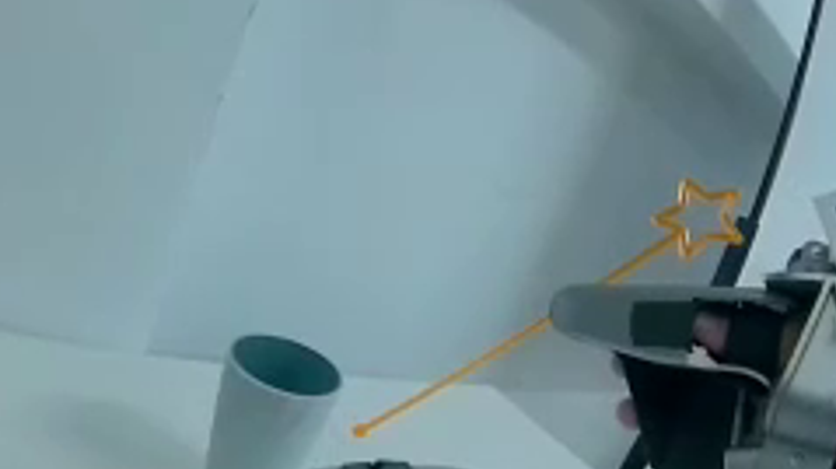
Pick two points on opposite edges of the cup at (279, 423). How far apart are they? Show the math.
True size: about 7.4 cm
Edges: (216, 408), (328, 436)
Size in the image = sqrt((328 - 216)^2 + (436 - 408)^2) = 115 px
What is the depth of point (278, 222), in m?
0.726
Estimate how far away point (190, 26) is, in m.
0.439
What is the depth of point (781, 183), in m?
0.765
